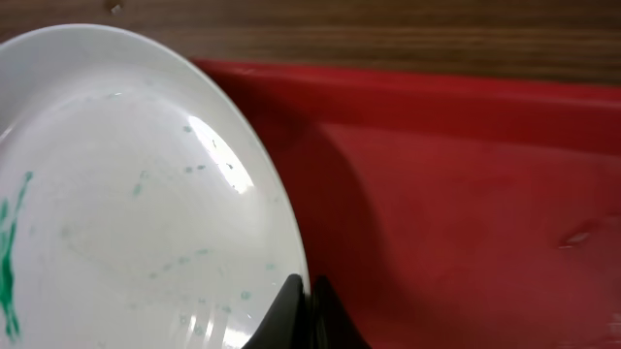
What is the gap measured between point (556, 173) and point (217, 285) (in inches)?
4.68

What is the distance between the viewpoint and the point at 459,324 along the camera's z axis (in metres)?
0.10

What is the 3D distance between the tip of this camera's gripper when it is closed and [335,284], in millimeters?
21

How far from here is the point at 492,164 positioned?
0.335 ft

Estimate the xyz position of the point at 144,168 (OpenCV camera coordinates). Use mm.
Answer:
(-63, -2, 120)

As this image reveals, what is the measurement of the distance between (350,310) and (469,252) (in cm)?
4.4

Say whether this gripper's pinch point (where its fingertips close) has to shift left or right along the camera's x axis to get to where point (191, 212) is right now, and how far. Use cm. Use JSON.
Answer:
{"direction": "left", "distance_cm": 4.3}

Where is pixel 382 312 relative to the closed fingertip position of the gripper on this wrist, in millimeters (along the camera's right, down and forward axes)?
(26, 13, 13)

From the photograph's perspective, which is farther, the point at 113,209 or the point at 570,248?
the point at 113,209

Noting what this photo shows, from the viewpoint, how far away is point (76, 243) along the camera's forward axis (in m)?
0.13

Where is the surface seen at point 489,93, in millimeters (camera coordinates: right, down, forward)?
(55, -24, 95)

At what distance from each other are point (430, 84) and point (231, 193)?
0.08 metres

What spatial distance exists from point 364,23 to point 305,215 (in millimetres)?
76

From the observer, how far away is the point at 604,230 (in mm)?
94

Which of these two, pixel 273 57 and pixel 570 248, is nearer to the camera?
pixel 570 248

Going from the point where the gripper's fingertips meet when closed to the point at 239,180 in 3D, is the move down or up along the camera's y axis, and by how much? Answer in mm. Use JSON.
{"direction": "up", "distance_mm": 32}

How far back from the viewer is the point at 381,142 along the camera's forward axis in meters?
0.11

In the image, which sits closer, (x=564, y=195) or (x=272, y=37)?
(x=564, y=195)

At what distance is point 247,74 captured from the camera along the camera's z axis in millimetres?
113

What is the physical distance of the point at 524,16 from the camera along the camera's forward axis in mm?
106

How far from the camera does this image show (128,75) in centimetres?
11.8

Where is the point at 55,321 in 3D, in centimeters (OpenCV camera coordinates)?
(-10.6, 6.2, 13.1)

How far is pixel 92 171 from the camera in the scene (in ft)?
0.41

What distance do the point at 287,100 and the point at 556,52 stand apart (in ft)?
0.30

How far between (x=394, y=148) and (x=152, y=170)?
3.55 inches
